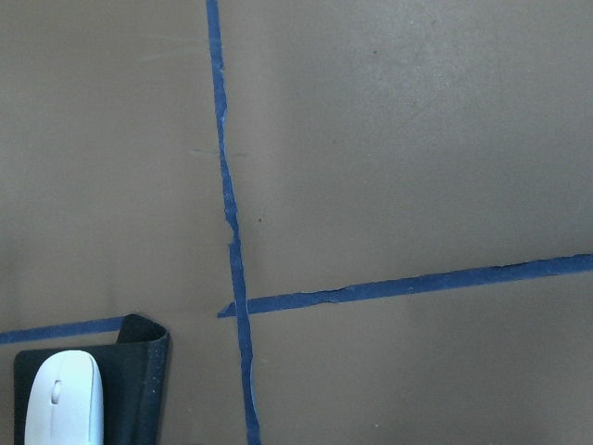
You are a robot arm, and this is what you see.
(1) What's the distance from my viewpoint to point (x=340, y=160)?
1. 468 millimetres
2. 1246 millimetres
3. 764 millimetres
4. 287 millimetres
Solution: 4
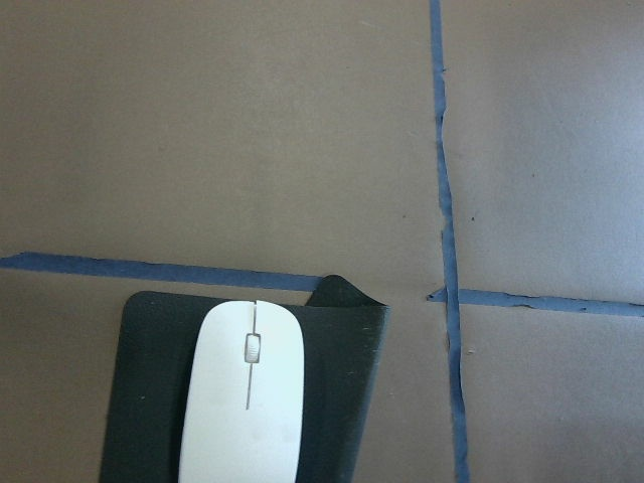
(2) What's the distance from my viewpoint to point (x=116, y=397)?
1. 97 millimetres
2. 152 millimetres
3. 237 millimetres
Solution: 3
